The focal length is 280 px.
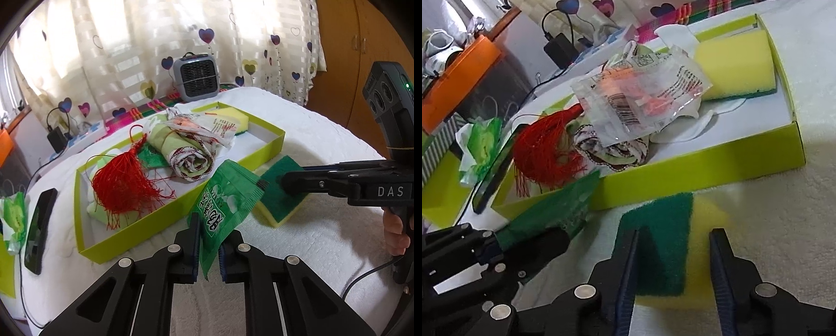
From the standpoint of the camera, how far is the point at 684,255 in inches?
4.21

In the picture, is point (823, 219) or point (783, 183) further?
point (783, 183)

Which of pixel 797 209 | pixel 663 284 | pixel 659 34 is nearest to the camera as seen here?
pixel 663 284

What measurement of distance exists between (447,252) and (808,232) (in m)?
0.22

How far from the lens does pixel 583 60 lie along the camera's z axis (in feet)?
1.67

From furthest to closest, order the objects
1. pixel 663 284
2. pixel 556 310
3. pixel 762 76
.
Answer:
1. pixel 762 76
2. pixel 663 284
3. pixel 556 310

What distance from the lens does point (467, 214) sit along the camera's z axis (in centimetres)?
42.7

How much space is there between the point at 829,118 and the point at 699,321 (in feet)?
0.46

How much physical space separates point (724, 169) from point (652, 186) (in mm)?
48

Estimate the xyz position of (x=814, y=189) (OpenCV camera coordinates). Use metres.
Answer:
(0.096, 0.012, 0.125)

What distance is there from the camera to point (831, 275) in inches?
3.76

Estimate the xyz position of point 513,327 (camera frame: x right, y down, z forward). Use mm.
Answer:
(-35, 45, 67)

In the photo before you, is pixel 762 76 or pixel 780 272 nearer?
pixel 780 272

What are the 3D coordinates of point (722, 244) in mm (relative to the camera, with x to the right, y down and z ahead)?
(35, 29, 102)

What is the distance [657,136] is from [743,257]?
0.373 ft

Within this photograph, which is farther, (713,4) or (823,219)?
(713,4)

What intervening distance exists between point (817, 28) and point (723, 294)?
0.808 feet

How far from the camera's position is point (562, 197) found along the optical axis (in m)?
0.17

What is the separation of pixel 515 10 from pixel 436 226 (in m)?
0.52

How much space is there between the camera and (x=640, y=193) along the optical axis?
0.19 metres

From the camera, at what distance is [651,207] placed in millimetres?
132

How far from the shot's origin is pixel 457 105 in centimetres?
53.7

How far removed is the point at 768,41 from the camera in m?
0.17
